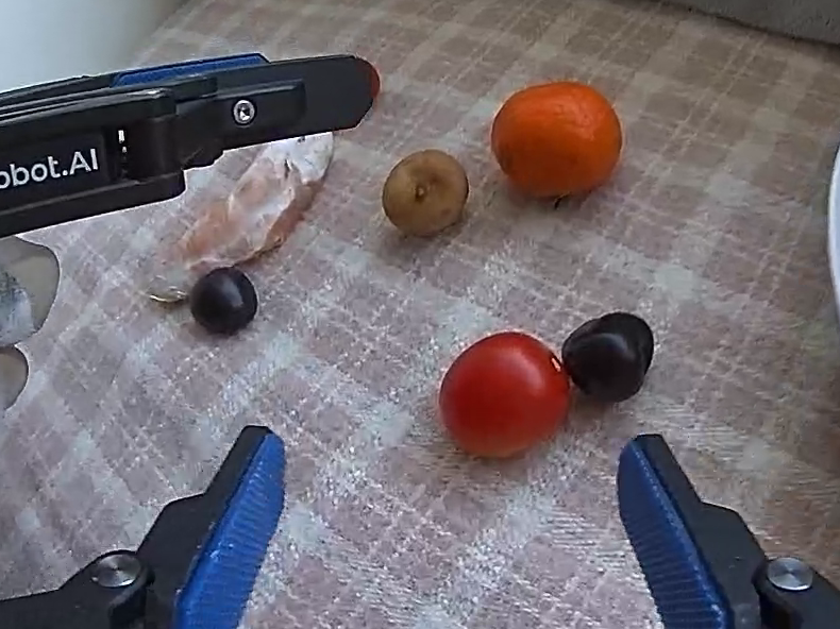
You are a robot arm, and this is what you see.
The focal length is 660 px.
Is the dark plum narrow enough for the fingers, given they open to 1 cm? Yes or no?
No
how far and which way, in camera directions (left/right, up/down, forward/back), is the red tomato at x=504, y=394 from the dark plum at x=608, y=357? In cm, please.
2.7 left / 0.8 down / 0.5 back
